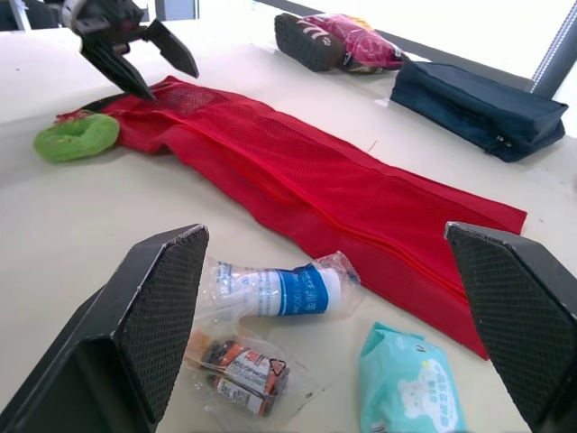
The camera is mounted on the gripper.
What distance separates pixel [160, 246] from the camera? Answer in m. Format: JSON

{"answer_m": 0.075}

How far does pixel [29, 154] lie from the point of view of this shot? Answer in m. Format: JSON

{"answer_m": 0.337}

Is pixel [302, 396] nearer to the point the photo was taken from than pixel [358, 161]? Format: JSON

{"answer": true}

